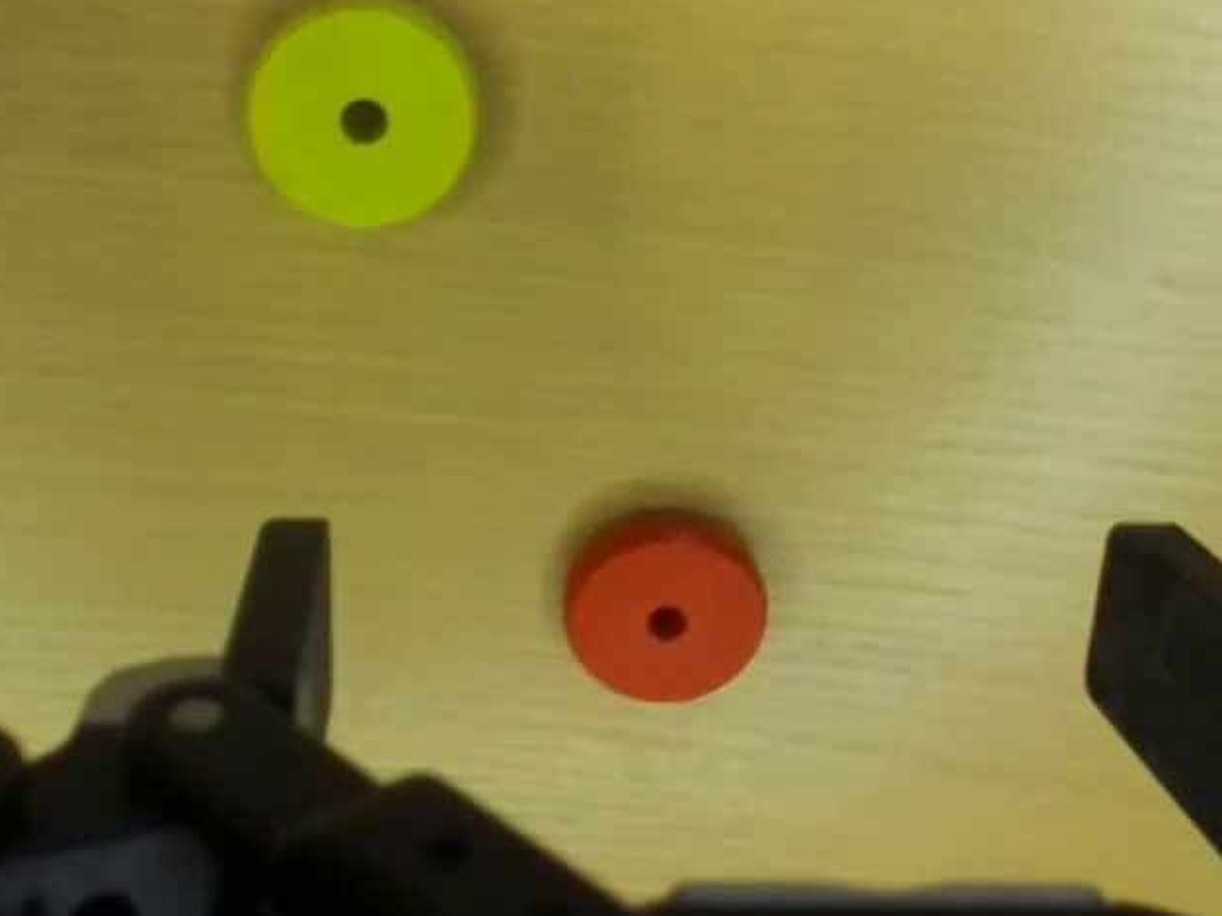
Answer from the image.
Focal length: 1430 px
the red disc near 634,620 est. width: 0.04 m
more remote of the red disc near 634,620 and the yellow disc near 312,117: The red disc
